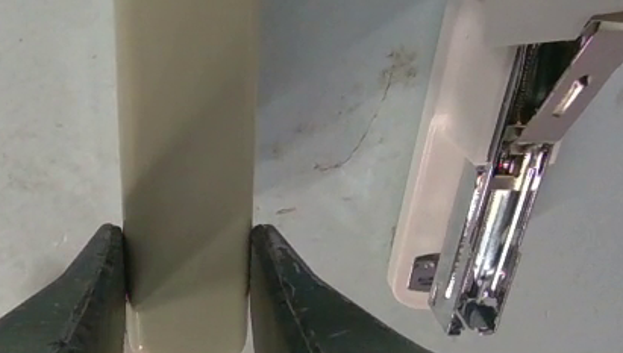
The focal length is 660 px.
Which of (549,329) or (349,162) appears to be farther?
(549,329)

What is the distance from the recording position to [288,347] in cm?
8.2

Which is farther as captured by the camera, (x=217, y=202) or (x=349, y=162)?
(x=349, y=162)

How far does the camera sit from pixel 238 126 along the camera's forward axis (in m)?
0.128

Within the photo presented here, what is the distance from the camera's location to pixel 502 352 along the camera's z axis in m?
0.254

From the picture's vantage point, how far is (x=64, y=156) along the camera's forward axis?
16.9 cm

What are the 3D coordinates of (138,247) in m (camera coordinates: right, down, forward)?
(-0.036, 0.015, 0.132)

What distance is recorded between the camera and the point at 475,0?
0.169 meters

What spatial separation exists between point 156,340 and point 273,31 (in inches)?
3.20

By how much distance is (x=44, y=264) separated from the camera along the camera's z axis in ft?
0.606

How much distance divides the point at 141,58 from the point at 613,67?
97 mm

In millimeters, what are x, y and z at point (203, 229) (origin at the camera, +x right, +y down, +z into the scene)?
(-22, 11, 134)

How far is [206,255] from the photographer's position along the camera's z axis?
136 mm

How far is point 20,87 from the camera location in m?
0.156

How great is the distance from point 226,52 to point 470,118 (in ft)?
0.244

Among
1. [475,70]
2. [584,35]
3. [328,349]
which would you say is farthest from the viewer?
[475,70]

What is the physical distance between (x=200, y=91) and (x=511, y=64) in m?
0.073

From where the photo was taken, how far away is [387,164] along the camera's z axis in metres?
0.198

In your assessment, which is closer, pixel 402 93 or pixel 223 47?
pixel 223 47

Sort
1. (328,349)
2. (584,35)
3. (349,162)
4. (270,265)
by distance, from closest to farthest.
(328,349) → (270,265) → (584,35) → (349,162)

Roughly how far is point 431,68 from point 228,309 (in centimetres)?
8.8

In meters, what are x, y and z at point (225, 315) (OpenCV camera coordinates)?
(-0.019, 0.031, 0.143)

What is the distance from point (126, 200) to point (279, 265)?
38 millimetres
